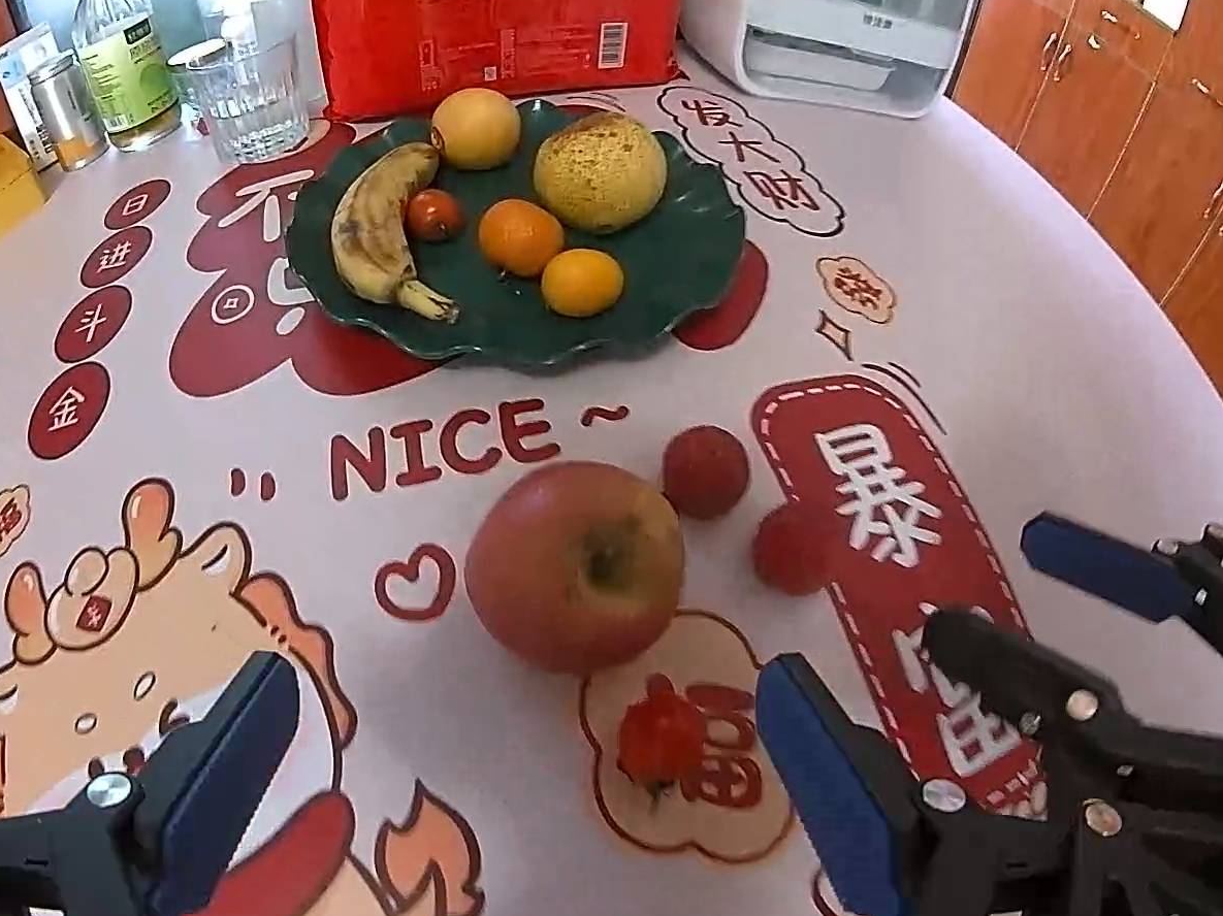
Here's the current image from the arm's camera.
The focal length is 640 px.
> Want the banana farther from the image centre? Push it from which side, left or right?
right
> Which way, rightward or leftward in the camera's view, must the strawberry at (658, 747) be slid to knock into the banana?
leftward
> If the image is revealed gradually from the bottom up, which of the strawberry at (658, 747) or the banana appears last?
the banana
> Taking the top-left corner as the origin, which would have the maximum y pixel coordinate, the strawberry at (658, 747) or the red apple?
the strawberry
> If a lidar swept both from the same distance, which of the strawberry at (658, 747) or the red apple would it hit with more beams?
the red apple
> If the gripper always grabs whichever remaining object is closest to the camera, would it grab the red apple later than the banana?
no
